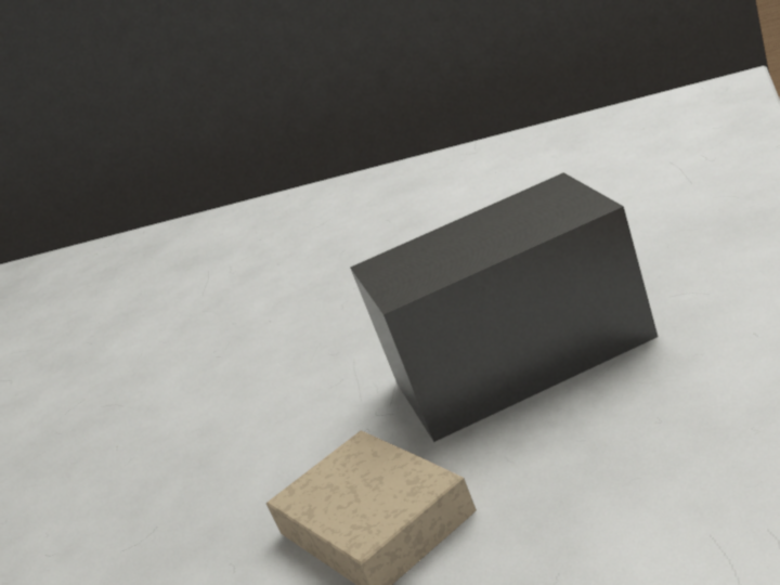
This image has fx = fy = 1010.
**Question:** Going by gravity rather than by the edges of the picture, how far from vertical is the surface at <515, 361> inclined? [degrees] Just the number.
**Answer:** 0

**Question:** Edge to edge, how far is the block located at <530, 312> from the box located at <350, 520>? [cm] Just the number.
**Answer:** 2.5

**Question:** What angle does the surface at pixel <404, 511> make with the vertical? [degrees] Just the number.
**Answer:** 90

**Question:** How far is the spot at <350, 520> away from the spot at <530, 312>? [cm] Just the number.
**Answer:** 13.5

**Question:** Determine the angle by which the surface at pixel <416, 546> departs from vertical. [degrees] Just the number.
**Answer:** 0

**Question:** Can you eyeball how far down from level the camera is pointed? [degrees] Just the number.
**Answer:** 25

